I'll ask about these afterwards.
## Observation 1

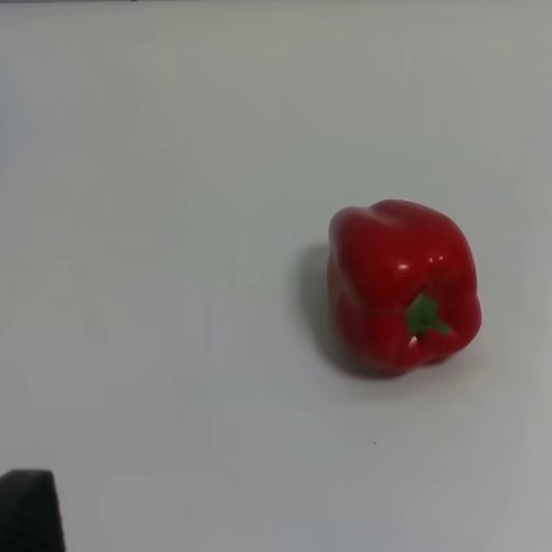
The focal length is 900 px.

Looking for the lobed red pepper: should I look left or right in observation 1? right
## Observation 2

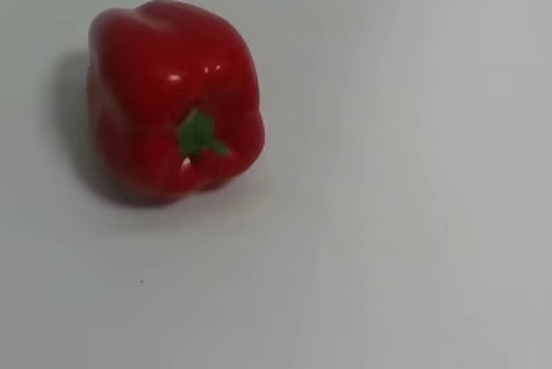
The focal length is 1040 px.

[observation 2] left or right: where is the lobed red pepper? left
